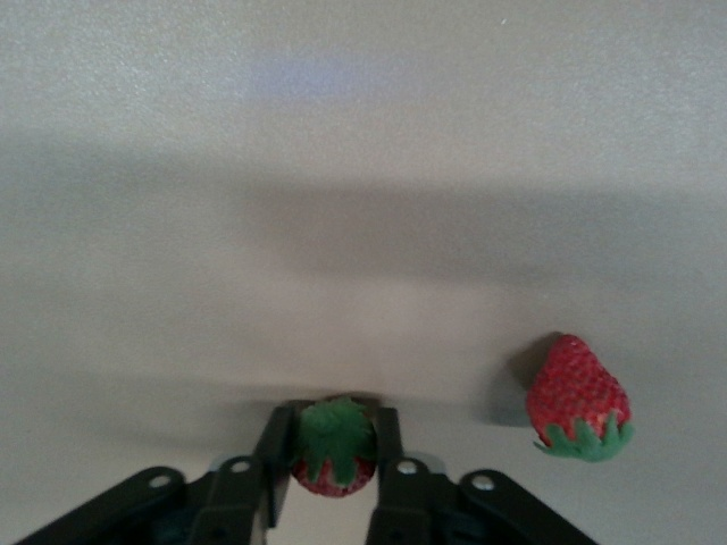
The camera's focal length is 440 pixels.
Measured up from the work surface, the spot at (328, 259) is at 0.0 cm.
